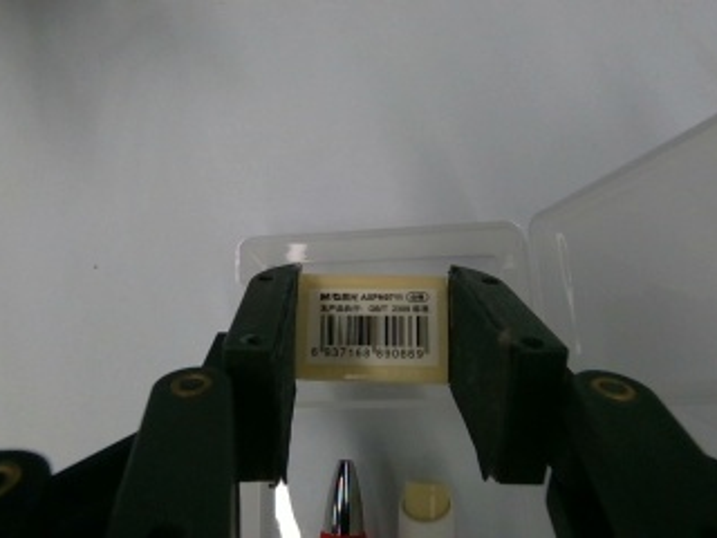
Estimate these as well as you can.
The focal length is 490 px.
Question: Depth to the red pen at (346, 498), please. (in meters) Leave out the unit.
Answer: 0.119

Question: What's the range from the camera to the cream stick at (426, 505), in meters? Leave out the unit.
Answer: 0.114

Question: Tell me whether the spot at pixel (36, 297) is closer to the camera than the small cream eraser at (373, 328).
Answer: No.

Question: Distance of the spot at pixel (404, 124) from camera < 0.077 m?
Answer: No.

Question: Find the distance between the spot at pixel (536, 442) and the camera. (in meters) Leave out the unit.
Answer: 0.071

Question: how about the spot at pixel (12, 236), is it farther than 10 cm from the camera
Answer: Yes.

